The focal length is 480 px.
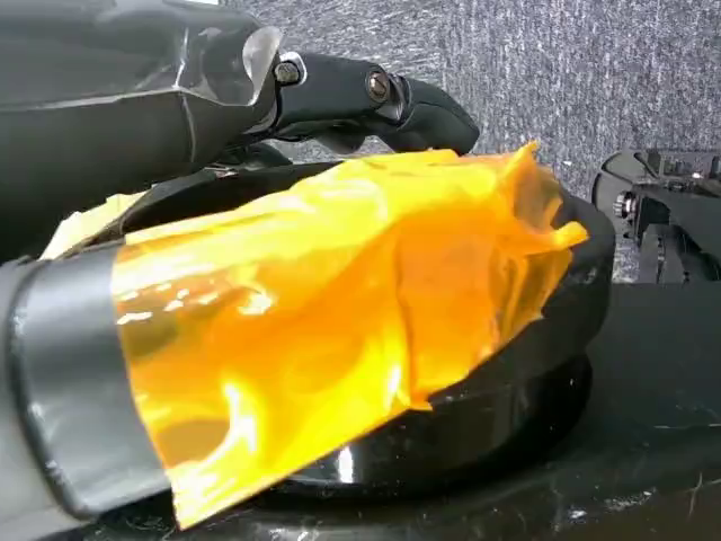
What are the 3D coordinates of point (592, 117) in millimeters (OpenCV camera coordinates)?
(202, -134, 424)

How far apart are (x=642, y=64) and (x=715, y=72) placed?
0.165 ft

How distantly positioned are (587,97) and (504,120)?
8.1 cm

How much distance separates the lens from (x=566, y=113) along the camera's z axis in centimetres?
43.8

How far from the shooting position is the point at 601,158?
1.406 feet

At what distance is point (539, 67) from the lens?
1.451 ft

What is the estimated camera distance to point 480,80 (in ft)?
1.593

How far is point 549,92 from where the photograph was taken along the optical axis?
0.443 meters

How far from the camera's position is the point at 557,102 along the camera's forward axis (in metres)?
0.441

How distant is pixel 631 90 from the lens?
0.397 metres

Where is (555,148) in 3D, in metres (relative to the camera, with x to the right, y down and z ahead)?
(0.182, -0.114, 0.454)

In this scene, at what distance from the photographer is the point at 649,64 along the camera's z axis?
383 mm

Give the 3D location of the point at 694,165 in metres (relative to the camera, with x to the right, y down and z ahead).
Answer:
(0.252, -0.080, 0.367)

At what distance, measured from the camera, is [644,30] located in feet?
1.241
